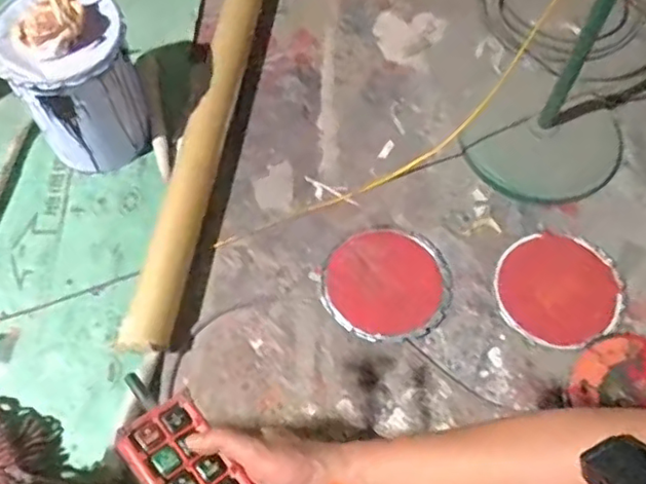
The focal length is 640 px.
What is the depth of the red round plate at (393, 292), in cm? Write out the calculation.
Endpoints: (321, 285), (450, 284)
Physical size ≈ 31.5 cm
Size in pixels = √((450 - 321)² + (285 - 284)²) = 129 px
Distance from the camera = focal length · physical size / size in pixels = 640 · 31.5 / 129 = 156.3 cm
